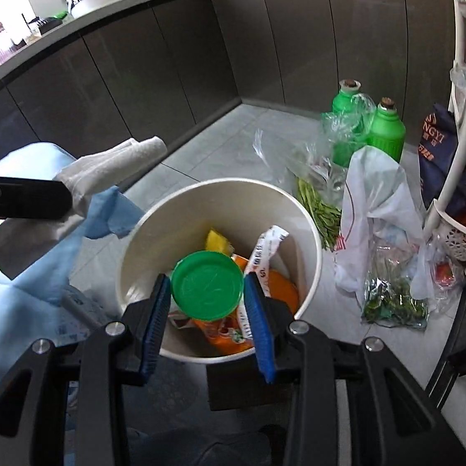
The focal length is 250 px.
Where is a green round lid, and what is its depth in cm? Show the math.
Location: (206, 281)
Edges: (207, 251), (207, 321)
Size in the image = 321 - 251 = 70 px
Physical size ≈ 3.6 cm
Depth = focal length × physical size / size in the image = 250 × 3.6 / 70 = 12.9 cm
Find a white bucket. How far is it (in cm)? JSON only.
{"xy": [240, 208], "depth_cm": 30.4}
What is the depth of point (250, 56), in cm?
111.8
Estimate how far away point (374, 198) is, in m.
0.563
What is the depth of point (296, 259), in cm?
27.5
